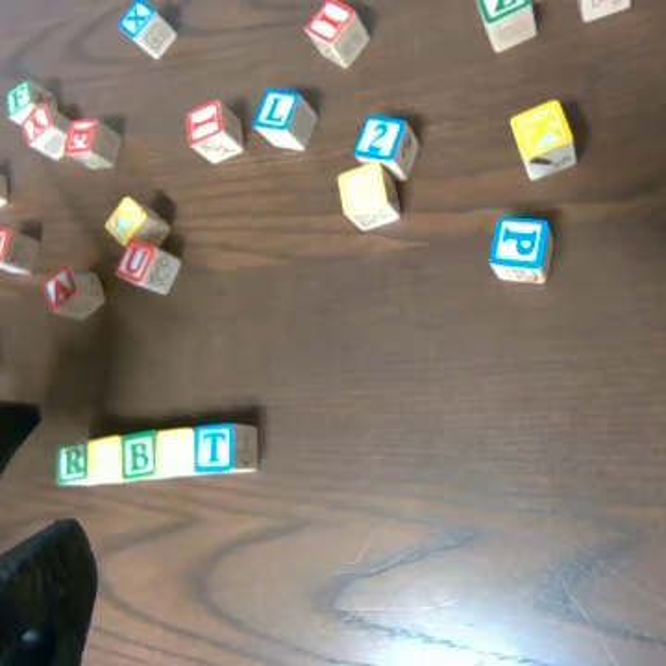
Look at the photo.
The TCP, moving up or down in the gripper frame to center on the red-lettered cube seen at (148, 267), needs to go 6.9 centimeters down.
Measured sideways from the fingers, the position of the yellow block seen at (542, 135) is 9.4 centimeters to the right.
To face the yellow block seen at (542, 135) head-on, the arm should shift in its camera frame up.
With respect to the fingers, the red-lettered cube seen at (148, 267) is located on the left.
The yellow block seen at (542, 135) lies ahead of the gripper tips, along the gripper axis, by 29.7 centimeters.
